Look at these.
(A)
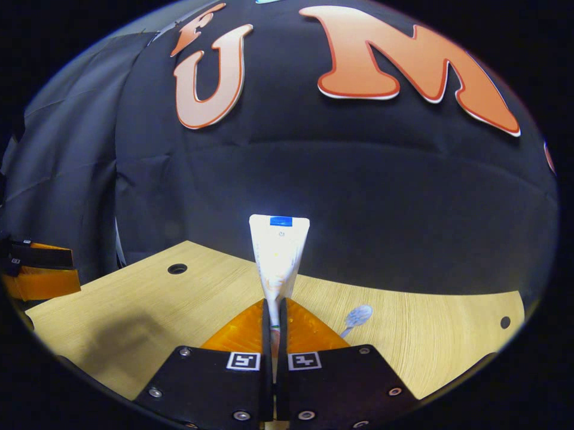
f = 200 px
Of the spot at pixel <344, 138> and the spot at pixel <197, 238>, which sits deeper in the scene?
the spot at pixel <197, 238>
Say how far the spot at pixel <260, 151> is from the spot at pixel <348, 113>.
174 mm
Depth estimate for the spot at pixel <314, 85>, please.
236 mm
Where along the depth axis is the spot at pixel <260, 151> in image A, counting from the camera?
334 mm
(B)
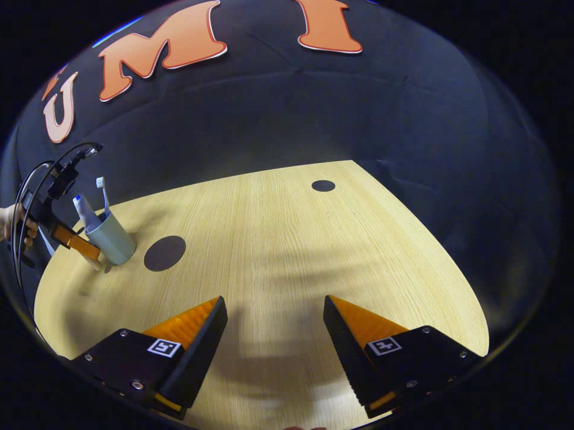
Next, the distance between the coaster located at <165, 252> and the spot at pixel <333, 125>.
517 mm
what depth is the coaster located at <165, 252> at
307 mm
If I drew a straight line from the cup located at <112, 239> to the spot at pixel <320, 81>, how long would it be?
597 mm
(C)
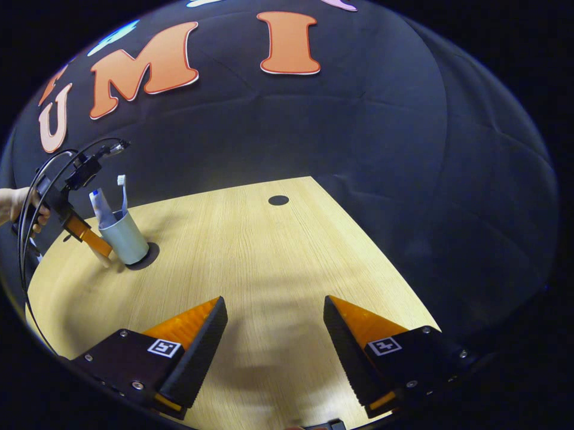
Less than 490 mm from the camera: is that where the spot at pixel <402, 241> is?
no
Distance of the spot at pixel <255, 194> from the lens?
556 mm
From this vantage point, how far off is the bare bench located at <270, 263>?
312 mm
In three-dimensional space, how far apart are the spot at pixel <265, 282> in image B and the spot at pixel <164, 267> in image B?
189 mm
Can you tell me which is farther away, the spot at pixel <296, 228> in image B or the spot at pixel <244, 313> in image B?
the spot at pixel <296, 228> in image B
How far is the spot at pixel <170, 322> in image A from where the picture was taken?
258 mm
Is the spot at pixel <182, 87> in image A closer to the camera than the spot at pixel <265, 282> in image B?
no
